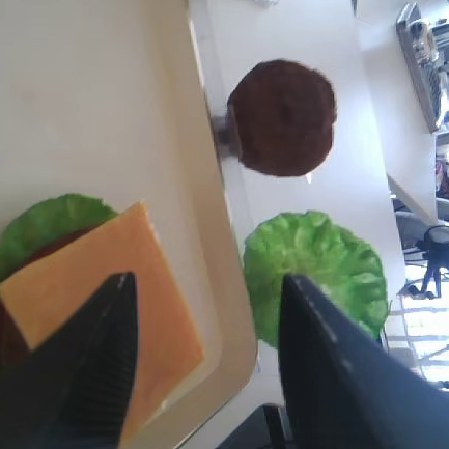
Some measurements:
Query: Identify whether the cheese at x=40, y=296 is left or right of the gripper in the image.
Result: Left.
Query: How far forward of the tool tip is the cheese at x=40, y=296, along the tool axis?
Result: 0.076m.
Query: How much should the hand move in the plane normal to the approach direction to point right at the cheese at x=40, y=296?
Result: Left: 0.068m / down: 0.051m.
